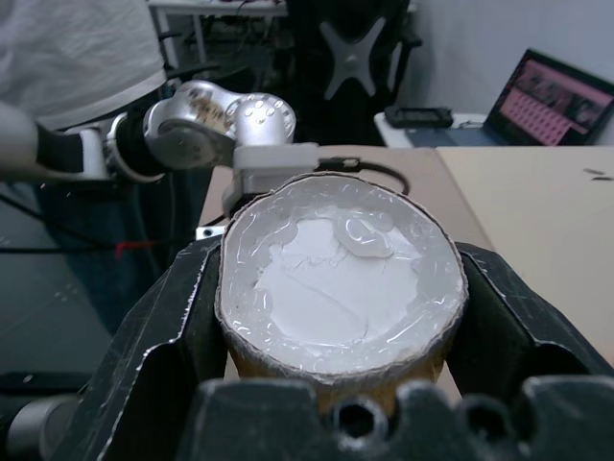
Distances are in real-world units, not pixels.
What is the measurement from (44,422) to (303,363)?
467 mm

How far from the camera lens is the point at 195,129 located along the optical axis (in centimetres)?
29.9

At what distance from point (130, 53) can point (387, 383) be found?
751 millimetres

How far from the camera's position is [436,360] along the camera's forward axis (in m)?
0.070

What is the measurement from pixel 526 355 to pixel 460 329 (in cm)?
1.8

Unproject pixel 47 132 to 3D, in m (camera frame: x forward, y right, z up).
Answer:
(0.319, -0.213, 0.080)

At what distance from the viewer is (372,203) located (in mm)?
94

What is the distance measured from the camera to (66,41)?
586mm

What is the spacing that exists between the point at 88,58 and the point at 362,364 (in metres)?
0.715

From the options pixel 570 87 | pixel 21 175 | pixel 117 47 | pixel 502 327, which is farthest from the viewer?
pixel 570 87

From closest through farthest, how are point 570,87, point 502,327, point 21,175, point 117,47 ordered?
point 502,327, point 21,175, point 117,47, point 570,87

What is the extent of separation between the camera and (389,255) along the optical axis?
85 millimetres

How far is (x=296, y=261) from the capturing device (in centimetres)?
8.4

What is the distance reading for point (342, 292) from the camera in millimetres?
80

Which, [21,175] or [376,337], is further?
[21,175]

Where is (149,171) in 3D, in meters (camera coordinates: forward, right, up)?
(0.352, -0.140, 0.051)

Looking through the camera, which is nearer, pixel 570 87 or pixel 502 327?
pixel 502 327

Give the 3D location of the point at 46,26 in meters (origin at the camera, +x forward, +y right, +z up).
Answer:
(0.563, -0.376, 0.296)

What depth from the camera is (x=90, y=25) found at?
605mm

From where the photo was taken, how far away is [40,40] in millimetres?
564
